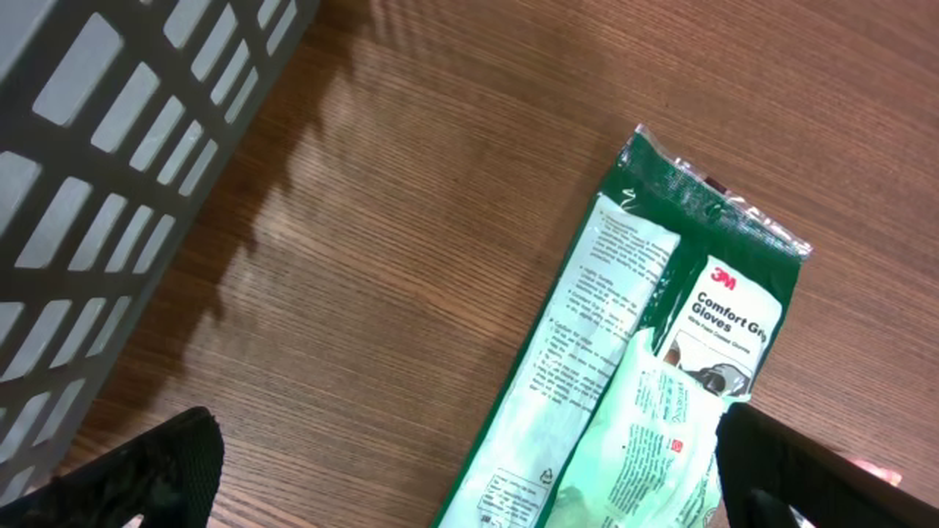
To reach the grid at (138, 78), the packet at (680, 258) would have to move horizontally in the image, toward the left.
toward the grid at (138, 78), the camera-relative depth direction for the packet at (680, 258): closer
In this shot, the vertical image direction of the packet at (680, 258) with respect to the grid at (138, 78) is down.
